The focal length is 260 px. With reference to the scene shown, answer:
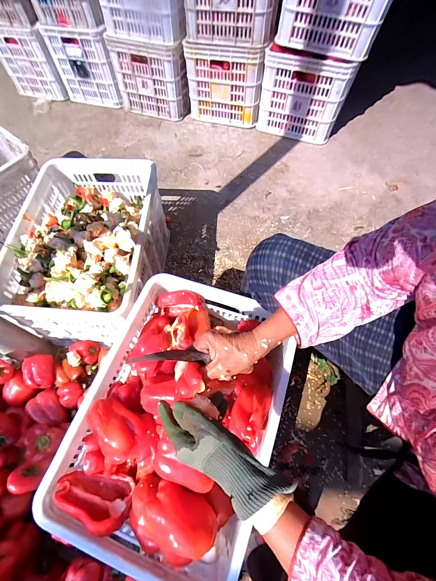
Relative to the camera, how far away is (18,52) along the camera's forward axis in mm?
1379

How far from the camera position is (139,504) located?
0.395 metres

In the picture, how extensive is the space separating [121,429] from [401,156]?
1595mm

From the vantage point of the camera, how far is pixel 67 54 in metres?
1.331

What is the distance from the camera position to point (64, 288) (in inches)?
23.04

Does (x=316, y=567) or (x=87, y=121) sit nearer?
(x=316, y=567)

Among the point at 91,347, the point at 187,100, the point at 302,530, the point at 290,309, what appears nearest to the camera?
the point at 302,530

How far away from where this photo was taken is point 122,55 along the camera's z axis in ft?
4.190

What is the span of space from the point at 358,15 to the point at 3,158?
4.735ft

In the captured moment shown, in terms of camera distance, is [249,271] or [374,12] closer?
[249,271]

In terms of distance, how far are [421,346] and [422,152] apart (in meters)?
1.447

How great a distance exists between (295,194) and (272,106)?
0.450 metres

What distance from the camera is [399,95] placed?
1.586 meters

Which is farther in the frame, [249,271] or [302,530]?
[249,271]

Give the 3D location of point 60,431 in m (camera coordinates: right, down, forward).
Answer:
(-0.413, 0.370, 0.606)

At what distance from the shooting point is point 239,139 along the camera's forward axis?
1.382 metres

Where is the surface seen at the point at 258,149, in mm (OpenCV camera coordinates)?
(174, -641, 1317)

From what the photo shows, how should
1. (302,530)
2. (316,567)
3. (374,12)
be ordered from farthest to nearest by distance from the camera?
(374,12), (302,530), (316,567)

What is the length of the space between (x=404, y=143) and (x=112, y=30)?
1.428 meters

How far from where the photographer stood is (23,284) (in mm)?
671

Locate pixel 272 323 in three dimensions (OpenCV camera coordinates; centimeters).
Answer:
(7.5, 5.2, 37.7)

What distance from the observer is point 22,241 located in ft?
2.192

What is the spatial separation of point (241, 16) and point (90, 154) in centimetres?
83.1
